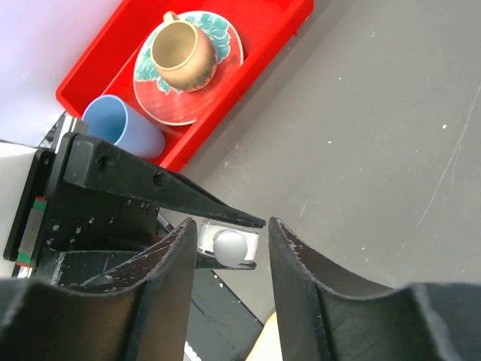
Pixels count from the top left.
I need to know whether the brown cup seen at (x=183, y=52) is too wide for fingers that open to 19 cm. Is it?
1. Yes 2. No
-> 2. No
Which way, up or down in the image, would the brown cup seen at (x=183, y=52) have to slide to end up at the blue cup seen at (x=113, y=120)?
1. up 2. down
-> 2. down
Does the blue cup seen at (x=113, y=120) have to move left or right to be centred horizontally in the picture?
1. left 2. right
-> 2. right
